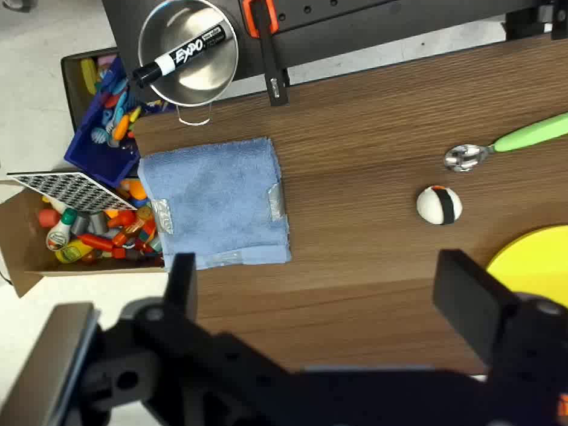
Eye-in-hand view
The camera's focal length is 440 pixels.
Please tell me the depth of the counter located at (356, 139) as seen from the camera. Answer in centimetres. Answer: 52.6 centimetres
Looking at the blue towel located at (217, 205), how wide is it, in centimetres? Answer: 17.3 centimetres
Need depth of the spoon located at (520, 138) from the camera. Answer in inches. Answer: 19.3 inches
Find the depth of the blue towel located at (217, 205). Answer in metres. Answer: 0.571 metres
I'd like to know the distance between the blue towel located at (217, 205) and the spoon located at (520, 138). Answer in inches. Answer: 14.0 inches
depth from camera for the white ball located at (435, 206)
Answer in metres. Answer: 0.523 metres
